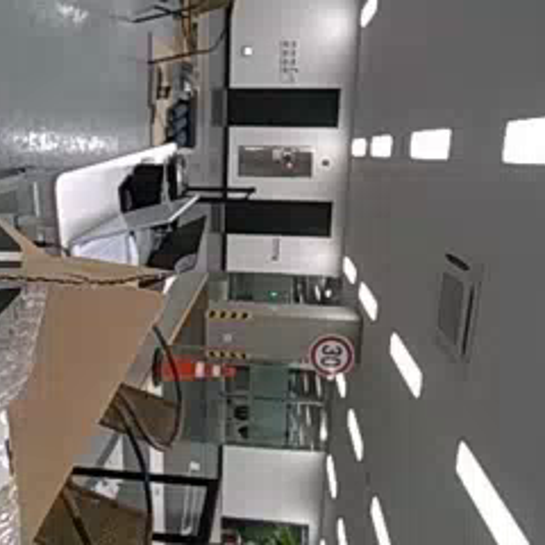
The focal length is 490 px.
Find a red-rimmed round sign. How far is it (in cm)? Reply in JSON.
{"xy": [332, 350], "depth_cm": 524.3}
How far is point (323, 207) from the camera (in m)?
10.292
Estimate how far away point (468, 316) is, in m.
3.845
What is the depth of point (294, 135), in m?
10.054
